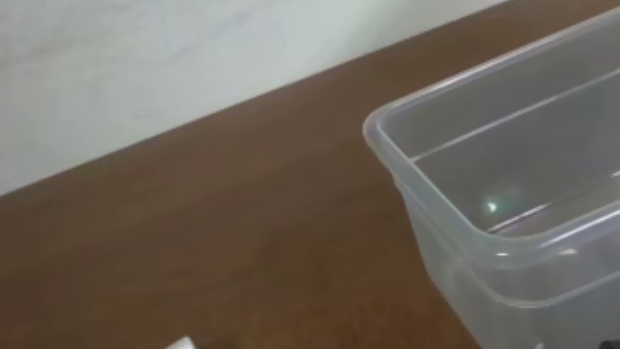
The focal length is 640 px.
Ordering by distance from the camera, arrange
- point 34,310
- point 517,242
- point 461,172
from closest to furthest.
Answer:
point 517,242 → point 461,172 → point 34,310

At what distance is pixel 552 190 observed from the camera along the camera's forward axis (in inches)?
13.75

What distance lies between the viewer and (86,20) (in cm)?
55.8

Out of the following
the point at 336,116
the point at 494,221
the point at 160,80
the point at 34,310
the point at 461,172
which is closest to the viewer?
the point at 461,172

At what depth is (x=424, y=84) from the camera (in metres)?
0.544

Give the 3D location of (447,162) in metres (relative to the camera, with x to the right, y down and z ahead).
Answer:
(0.069, -0.006, 0.322)

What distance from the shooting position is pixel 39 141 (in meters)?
0.600

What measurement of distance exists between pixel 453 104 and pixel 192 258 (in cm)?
21.8

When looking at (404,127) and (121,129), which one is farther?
(121,129)

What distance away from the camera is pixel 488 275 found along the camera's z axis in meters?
0.218

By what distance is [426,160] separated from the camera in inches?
12.47

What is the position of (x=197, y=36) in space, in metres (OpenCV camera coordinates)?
(-0.105, -0.130, 0.588)

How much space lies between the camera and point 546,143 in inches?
12.96

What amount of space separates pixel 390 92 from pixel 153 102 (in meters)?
0.229

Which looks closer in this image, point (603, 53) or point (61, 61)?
point (603, 53)

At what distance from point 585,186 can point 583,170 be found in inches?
0.45

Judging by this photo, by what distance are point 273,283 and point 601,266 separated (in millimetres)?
206

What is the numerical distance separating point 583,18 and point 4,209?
55.8cm

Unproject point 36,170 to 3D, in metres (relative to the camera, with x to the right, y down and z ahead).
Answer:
(-0.269, -0.004, 0.612)

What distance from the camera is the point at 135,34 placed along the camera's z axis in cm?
57.4

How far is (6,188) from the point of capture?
61.3cm

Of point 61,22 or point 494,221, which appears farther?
point 61,22

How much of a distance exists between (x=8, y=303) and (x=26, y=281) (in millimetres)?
23
